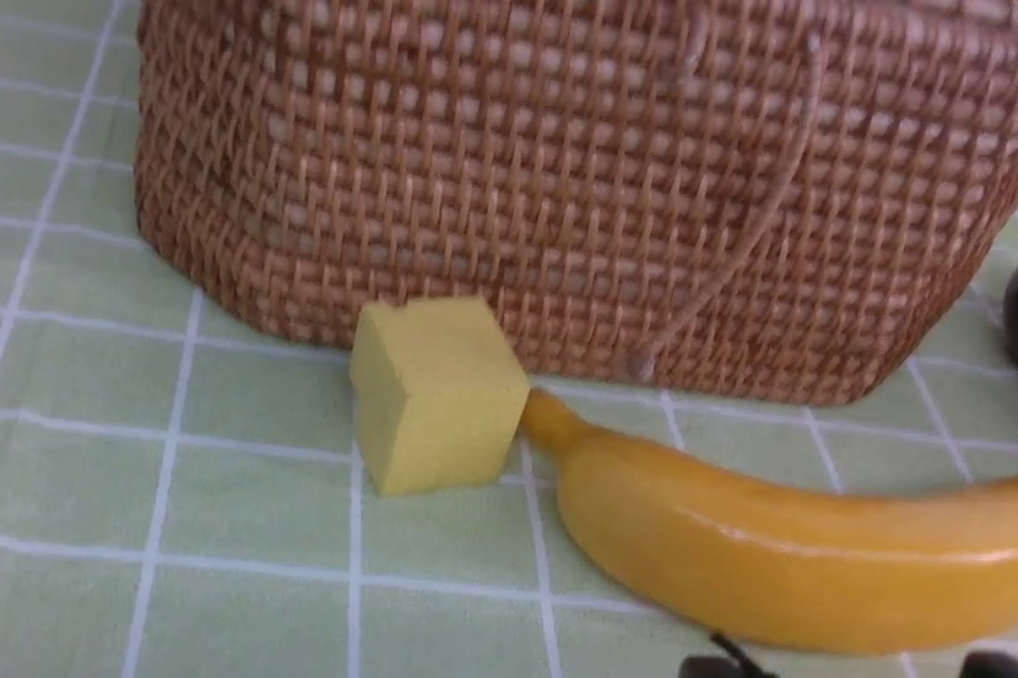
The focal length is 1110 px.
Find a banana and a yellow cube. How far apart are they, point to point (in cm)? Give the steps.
Banana: at (843, 558), depth ≈ 25.2 cm
Yellow cube: at (438, 394), depth ≈ 26.1 cm
Difference in the image plane ≈ 9.9 cm
Depth difference = 26.1 - 25.2 = 0.9 cm
Distance = √(difference in the image plane² + depth difference²) = √(9.9² + 0.9²) = 9.9 cm
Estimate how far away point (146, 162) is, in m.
0.323
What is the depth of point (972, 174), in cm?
28.6
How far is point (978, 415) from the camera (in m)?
0.375
